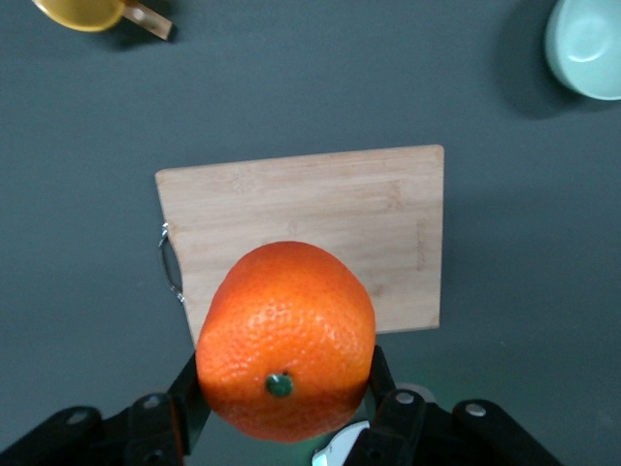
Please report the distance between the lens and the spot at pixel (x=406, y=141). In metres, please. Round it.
0.44 m, roughly.

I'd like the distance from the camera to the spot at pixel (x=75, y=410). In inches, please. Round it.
Estimated at 4 in.

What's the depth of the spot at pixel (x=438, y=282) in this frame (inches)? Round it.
Looks like 19 in.

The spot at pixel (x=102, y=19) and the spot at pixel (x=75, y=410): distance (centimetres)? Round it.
About 36 cm.

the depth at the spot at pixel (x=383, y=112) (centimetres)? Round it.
Somewhere near 42 cm.

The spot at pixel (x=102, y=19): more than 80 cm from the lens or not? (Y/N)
N

